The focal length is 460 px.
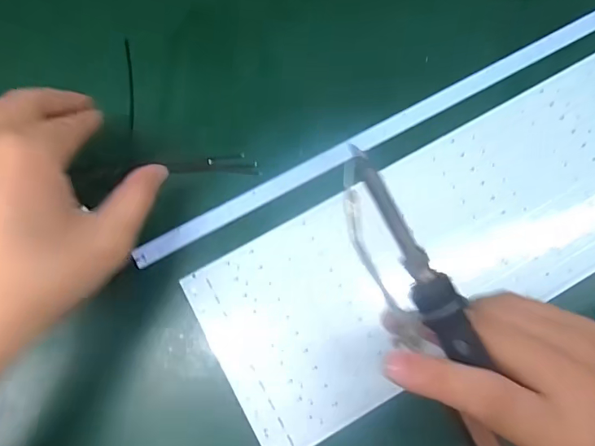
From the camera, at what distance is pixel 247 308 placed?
0.297 meters

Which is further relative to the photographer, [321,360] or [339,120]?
[339,120]

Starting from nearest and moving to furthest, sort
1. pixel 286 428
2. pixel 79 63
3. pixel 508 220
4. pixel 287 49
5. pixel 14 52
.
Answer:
pixel 286 428 → pixel 508 220 → pixel 287 49 → pixel 14 52 → pixel 79 63

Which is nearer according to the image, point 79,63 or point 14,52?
point 14,52

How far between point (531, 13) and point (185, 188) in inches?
11.31

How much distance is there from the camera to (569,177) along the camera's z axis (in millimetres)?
315

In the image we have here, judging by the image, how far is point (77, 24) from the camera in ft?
1.616

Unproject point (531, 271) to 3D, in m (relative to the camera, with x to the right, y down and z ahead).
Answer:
(0.153, 0.032, 0.298)

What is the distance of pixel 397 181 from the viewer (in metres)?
0.317

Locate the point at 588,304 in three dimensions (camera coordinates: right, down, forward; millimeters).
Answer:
(185, 52, 290)

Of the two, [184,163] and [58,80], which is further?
[58,80]

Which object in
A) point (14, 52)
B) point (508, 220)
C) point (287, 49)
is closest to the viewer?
point (508, 220)

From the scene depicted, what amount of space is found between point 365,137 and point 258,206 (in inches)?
3.52

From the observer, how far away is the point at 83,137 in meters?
0.256

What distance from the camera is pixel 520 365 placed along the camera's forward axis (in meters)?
0.204

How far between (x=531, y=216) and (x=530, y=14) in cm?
15.8

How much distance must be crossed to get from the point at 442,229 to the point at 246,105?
0.166 meters

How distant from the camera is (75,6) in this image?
48.7 centimetres

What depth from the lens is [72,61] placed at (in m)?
0.495

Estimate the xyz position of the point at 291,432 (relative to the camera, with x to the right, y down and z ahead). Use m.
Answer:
(-0.003, 0.127, 0.277)

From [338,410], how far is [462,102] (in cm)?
22.7

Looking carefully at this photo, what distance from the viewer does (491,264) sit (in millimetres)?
301

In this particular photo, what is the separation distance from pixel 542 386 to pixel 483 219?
13.5cm
